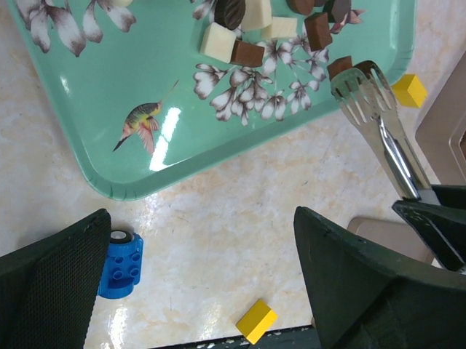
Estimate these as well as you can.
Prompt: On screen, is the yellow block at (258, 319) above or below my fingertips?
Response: The yellow block at (258, 319) appears below the fingertips in the photo.

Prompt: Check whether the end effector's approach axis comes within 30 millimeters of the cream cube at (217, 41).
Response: yes

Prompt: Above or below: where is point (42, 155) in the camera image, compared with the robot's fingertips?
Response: Point (42, 155) appears above the robot's fingertips in the camera image.

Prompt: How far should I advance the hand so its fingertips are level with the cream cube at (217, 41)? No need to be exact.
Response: About 0.18 meters, forward only.

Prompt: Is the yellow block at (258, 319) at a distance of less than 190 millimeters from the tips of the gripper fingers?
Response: no

